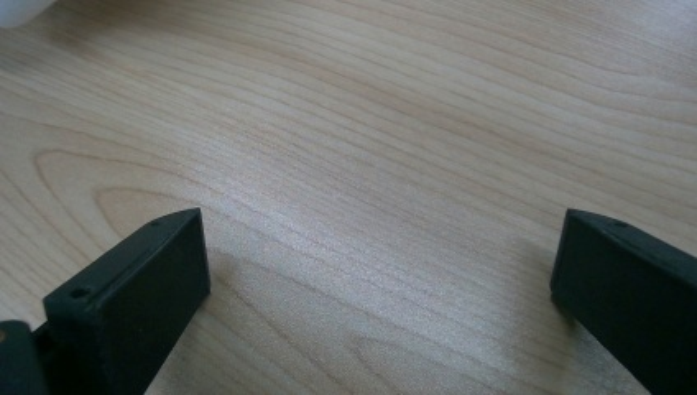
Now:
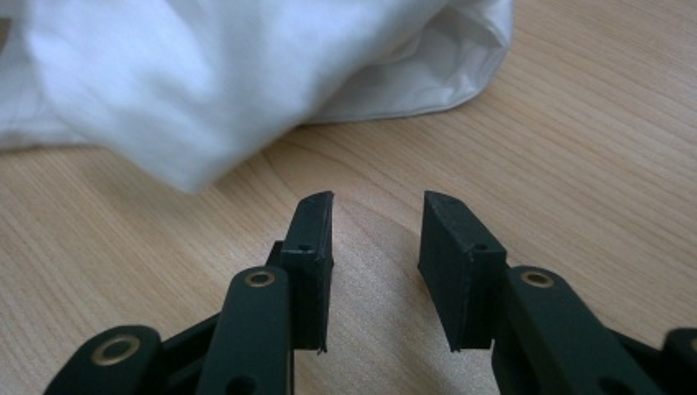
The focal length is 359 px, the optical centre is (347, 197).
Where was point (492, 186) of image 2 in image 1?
[381, 198]
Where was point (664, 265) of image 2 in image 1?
hidden
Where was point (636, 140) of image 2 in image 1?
[542, 112]
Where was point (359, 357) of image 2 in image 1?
out of view
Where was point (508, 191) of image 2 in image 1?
[401, 201]
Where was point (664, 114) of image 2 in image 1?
[568, 76]
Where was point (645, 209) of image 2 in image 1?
[558, 193]
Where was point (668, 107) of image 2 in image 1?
[571, 68]
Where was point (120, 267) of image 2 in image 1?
out of view
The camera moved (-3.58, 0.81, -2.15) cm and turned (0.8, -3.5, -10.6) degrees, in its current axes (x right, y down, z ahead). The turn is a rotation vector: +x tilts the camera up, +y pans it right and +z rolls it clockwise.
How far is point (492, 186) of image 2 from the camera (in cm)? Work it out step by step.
Same point in image 1: (381, 198)
Lens distortion: small
Without the rotation = (381, 198) rotated by (-0.8, 3.5, 10.6) degrees = (402, 211)
Parallax in x = 402 - 492 = -90 px
Pixels from centre = 402 - 347 = 55 px
Depth = (focal length * move right - pixels from centre * move ahead) / parallax = (359 * (-3.58) - 55 * (-2.15)) / (-90) = (-1285.22 - (-118.25)) / (-90) = -1166.97 / (-90) = 13.0 cm
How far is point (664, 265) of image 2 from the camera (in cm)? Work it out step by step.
Same point in image 1: hidden, so can't triangulate
Estimated depth ~ 11.7 cm
